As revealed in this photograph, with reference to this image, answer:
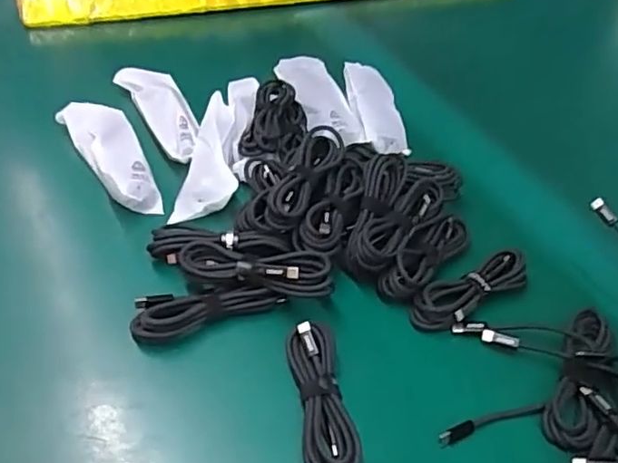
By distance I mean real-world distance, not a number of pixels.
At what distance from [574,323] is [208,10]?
1.958ft

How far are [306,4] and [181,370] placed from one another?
0.518m

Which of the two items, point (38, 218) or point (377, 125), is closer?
point (377, 125)

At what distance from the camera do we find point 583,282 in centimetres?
49.6

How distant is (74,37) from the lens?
29.19 inches

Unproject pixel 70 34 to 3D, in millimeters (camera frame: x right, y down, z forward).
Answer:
(-290, -239, 739)

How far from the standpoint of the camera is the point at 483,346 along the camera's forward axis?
1.418 ft

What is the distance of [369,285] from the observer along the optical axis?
0.466 meters

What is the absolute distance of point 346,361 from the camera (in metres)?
0.432

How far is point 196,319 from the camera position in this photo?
1.371ft

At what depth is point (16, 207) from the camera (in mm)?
704

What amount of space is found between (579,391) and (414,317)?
0.123 meters

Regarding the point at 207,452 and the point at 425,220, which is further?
the point at 207,452

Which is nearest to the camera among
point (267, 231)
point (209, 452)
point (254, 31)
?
point (267, 231)

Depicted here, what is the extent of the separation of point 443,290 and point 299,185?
13.9cm

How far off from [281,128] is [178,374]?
33.3 centimetres

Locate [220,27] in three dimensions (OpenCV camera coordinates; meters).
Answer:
(-0.115, -0.268, 0.792)

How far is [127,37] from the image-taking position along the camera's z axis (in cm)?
76.4

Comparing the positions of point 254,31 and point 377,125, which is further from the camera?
point 254,31

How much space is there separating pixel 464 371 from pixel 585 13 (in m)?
0.715

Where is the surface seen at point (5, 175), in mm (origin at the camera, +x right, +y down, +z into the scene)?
(-345, -64, 689)

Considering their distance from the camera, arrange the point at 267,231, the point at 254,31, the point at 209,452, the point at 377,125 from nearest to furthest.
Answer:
the point at 267,231
the point at 377,125
the point at 209,452
the point at 254,31

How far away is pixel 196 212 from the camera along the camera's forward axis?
1.642 feet
